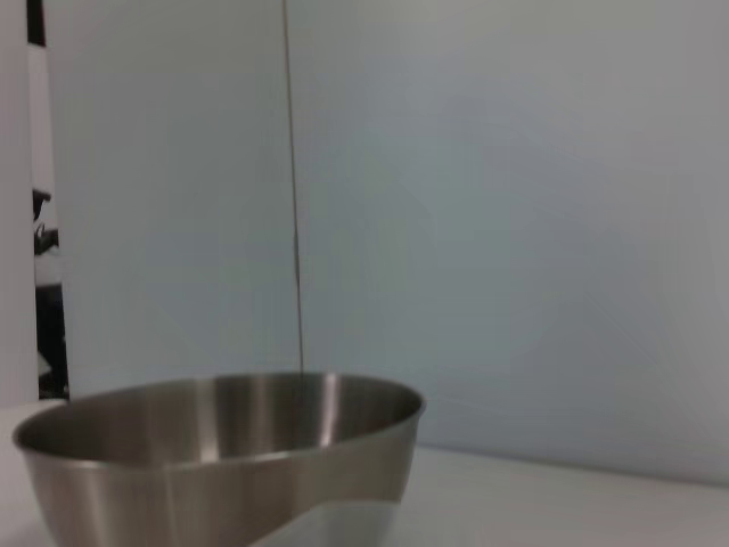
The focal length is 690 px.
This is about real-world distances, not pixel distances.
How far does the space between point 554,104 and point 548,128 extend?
1.9 cm

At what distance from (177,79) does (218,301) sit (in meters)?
0.252

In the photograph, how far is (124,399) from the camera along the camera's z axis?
46.5 centimetres

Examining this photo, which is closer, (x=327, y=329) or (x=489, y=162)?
(x=489, y=162)

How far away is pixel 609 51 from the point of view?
52.7 centimetres

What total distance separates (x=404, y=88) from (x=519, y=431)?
1.047 ft

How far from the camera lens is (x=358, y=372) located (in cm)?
68.0

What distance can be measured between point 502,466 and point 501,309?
0.131 m

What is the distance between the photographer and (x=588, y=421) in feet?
1.844

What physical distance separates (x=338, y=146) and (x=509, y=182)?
0.178 meters

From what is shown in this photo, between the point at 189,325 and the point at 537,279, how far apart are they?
0.420 metres

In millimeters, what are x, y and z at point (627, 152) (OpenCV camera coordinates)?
(193, -93, 528)

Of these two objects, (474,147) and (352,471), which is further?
(474,147)

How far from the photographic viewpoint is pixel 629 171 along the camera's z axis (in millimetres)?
528

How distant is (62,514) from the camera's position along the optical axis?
0.324m

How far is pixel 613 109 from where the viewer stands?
0.530m

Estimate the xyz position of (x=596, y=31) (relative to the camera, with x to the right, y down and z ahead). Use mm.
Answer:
(171, -186, 532)

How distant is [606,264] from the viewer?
54.3 centimetres

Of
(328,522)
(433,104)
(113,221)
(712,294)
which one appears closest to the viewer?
(328,522)

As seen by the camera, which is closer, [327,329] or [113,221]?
[327,329]

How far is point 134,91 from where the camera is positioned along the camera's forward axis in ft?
2.676

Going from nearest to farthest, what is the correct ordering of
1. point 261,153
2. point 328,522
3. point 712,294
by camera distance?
point 328,522, point 712,294, point 261,153

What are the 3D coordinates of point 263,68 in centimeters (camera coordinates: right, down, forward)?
(-11.1, -21.1, 70.8)
